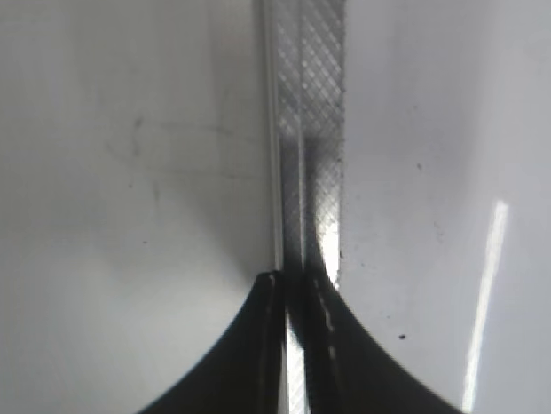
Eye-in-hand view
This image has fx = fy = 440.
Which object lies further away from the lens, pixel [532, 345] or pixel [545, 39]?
Pixel [532, 345] is the more distant one.
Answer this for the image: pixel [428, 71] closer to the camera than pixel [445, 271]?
Yes.
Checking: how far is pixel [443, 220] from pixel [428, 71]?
Close to 4.0cm.
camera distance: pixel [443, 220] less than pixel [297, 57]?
No.
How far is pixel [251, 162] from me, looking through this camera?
About 10.6cm.
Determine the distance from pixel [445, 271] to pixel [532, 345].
About 4.6cm.
